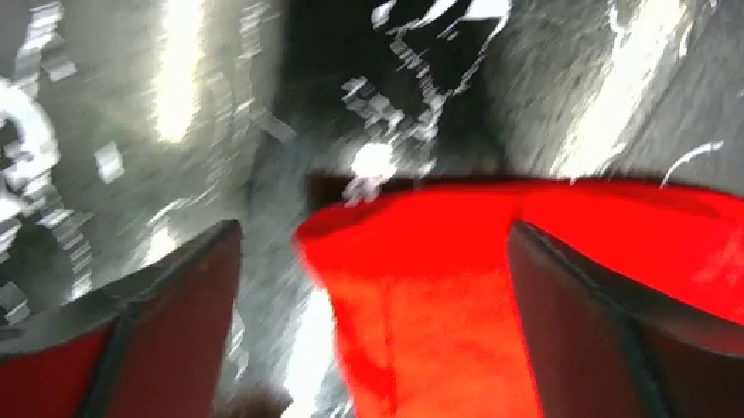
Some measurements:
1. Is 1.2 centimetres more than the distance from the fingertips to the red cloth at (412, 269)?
Nope.
